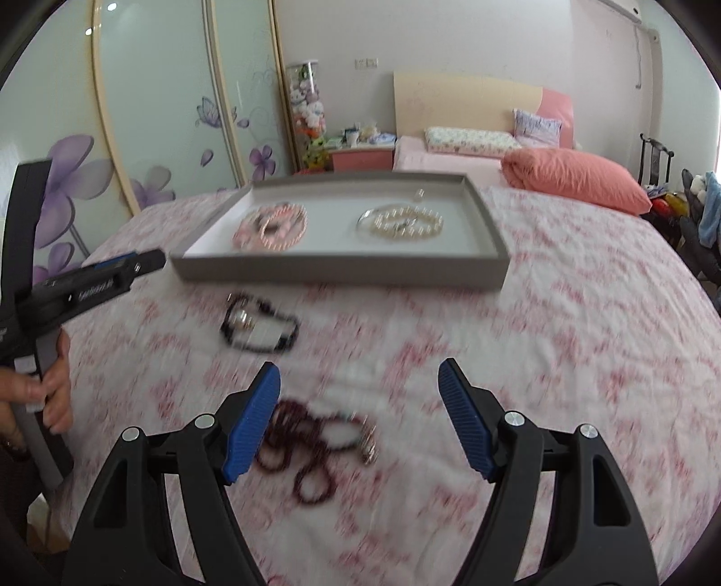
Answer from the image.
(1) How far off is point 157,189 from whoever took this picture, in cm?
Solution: Around 91.0 cm.
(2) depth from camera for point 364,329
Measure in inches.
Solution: Around 7.8 in.
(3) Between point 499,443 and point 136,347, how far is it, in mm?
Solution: Around 284 mm.
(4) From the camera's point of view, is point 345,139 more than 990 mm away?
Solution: Yes.
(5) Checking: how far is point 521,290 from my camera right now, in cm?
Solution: Around 21.1 cm.
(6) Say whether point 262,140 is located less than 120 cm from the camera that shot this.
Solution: No.
